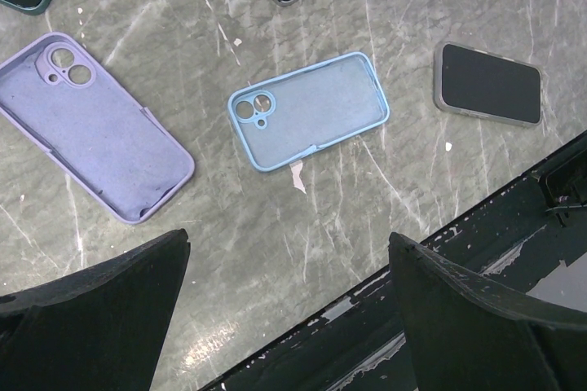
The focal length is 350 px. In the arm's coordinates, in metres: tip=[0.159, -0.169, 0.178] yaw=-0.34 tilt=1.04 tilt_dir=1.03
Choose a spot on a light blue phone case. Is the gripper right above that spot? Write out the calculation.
Light blue phone case: pixel (317, 105)
Spot straight below the gripper: (232, 238)
Offset right in the image ~ 0.075 m
Offset up in the image ~ 0.127 m
Image right, in the arm's axes = (cos(yaw), sin(yaw)) = (cos(-0.34), sin(-0.34)) = (0.943, -0.333)
Image up, in the arm's axes = (-sin(yaw), cos(yaw)) = (0.333, 0.943)
Move = offset right * image right + offset up * image up = 0.075 * (0.943, -0.333) + 0.127 * (0.333, 0.943) = (0.113, 0.095) m
Target = tip + move = (0.159, -0.169) + (0.113, 0.095) = (0.272, -0.074) m
Length of the move = sqrt(0.113**2 + 0.095**2) = 0.148 m
Lined up (within 0.02 m)? 0.148 >= 0.02, so no
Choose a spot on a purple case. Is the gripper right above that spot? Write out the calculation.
Purple case: pixel (99, 133)
Spot straight below the gripper: (232, 238)
Offset right in the image ~ -0.109 m
Offset up in the image ~ 0.081 m
Image right, in the arm's axes = (cos(yaw), sin(yaw)) = (cos(-0.34), sin(-0.34)) = (0.943, -0.333)
Image up, in the arm's axes = (-sin(yaw), cos(yaw)) = (0.333, 0.943)
Move = offset right * image right + offset up * image up = -0.109 * (0.943, -0.333) + 0.081 * (0.333, 0.943) = (-0.076, 0.113) m
Target = tip + move = (0.159, -0.169) + (-0.076, 0.113) = (0.083, -0.056) m
Length of the move = sqrt((-0.076)**2 + 0.113**2) = 0.136 m
Lined up (within 0.02 m)? 0.136 >= 0.02, so no
